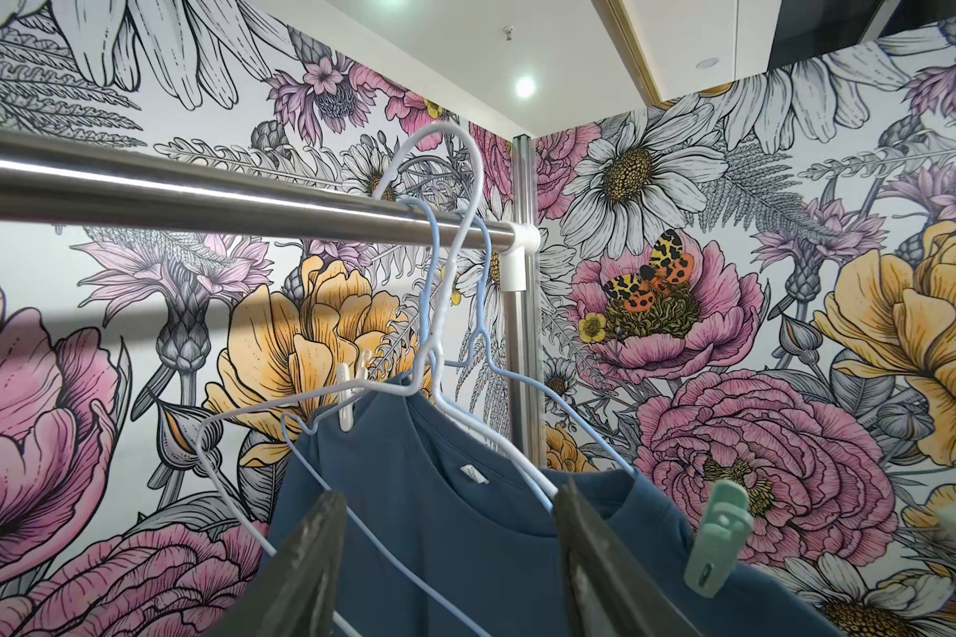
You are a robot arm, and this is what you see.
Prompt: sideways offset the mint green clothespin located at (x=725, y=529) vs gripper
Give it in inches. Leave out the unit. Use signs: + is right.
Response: 4.4

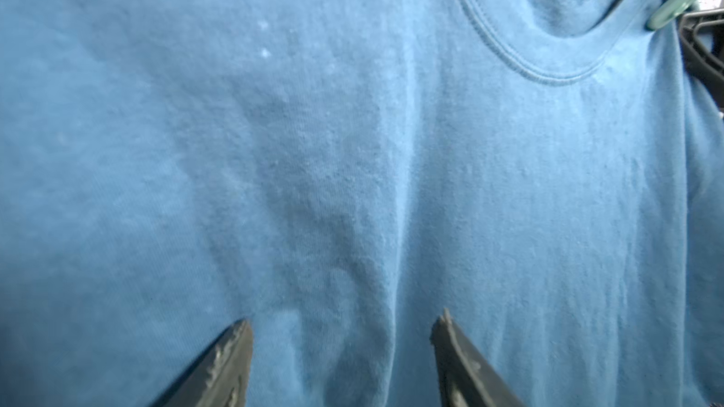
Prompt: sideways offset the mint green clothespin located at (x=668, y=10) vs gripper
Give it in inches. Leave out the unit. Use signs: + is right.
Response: 7.8

